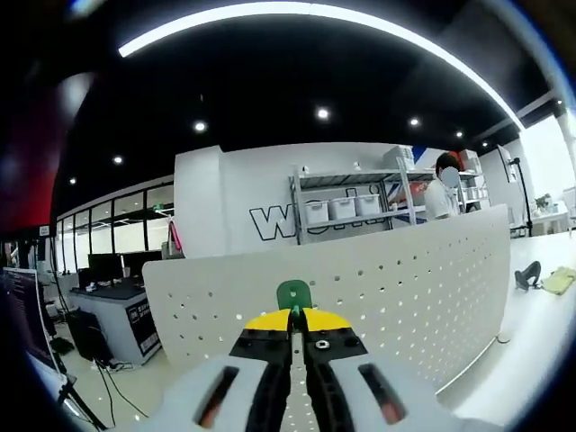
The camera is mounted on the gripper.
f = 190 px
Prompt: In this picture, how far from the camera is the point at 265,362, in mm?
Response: About 56 mm from the camera.

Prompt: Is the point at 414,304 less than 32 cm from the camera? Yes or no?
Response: Yes.

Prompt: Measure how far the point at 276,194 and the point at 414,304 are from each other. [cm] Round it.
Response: Around 259 cm, point to point.

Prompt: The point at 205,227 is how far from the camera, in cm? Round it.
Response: The point at 205,227 sits about 227 cm away.

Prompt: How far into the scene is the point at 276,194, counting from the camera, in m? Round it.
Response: Somewhere near 2.70 m.

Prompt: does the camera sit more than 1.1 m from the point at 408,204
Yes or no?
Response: Yes.

